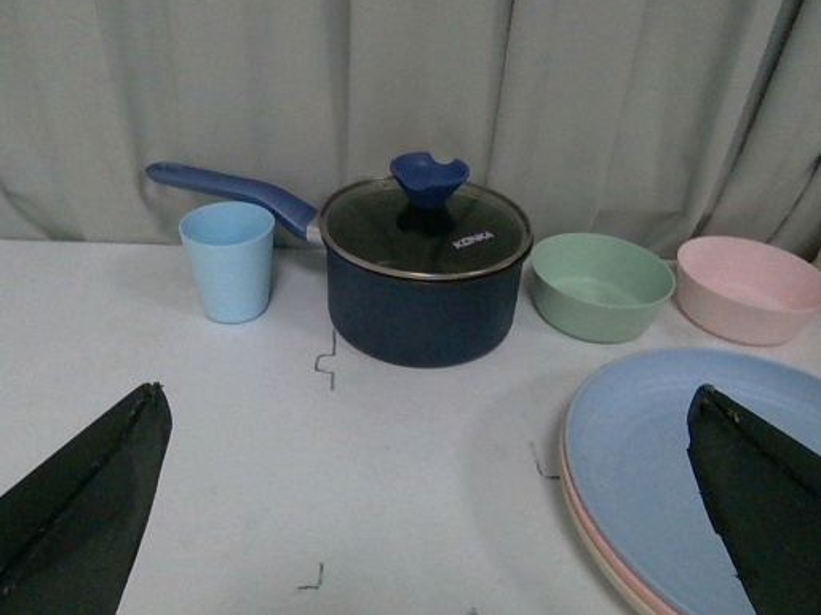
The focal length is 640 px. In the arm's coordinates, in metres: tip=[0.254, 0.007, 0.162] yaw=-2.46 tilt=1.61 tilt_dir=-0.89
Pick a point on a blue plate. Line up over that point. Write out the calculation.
Blue plate: pixel (639, 444)
Spot straight below the gripper: below the picture
Offset right in the picture ≈ 0.188 m
Offset up in the picture ≈ 0.232 m
Picture right, in the arm's axes = (cos(yaw), sin(yaw)) = (cos(-2.46), sin(-2.46)) = (-0.777, -0.630)
Picture up, in the arm's axes = (-sin(yaw), cos(yaw)) = (0.630, -0.777)
Move = offset right × picture right + offset up × picture up = 0.188 × (-0.777, -0.630) + 0.232 × (0.630, -0.777) = (0.000, -0.299) m
New position = tip + move = (0.254, 0.007) + (0.000, -0.299) = (0.254, -0.292) m
Distance to move = √(0.000² + (-0.299)²) = 0.299 m
Already lined up (within 0.02 m)? 0.299 ≥ 0.02, so no
